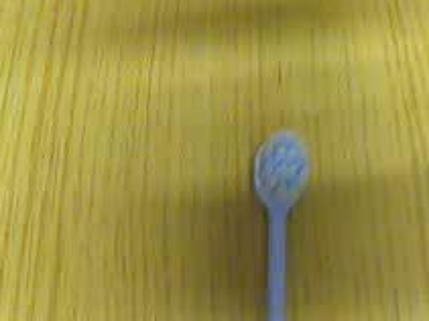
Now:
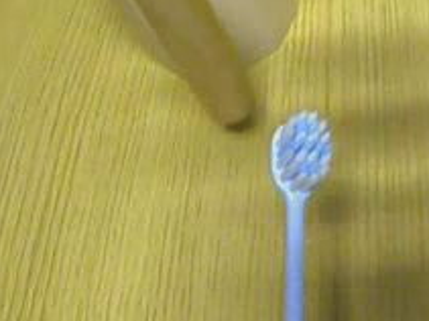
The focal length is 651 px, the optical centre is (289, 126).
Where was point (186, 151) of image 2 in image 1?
[247, 6]
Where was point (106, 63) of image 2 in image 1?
out of view
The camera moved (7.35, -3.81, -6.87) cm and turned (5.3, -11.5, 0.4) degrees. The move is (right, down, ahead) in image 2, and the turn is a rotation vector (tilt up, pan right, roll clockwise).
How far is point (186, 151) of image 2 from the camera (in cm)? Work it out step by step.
Same point in image 1: (247, 6)
Lens distortion: too large to triangulate
Estimated depth ≈ 28.1 cm
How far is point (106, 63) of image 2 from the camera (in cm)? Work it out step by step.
Same point in image 1: out of view, so can't triangulate
Estimated depth ≈ 32.7 cm
